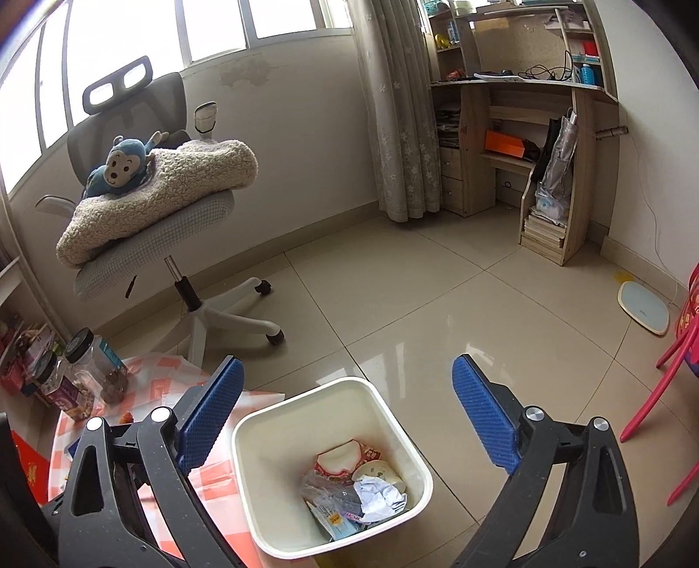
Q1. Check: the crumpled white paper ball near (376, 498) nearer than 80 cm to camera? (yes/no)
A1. Yes

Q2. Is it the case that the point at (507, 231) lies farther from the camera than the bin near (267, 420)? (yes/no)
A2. Yes

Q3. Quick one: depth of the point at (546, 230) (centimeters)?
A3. Approx. 86.1 cm

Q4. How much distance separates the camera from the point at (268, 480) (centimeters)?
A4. Approx. 32.6 cm

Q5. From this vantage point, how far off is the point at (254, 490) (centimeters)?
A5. Approx. 27.2 cm

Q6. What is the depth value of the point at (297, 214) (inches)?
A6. Approx. 52.4 in

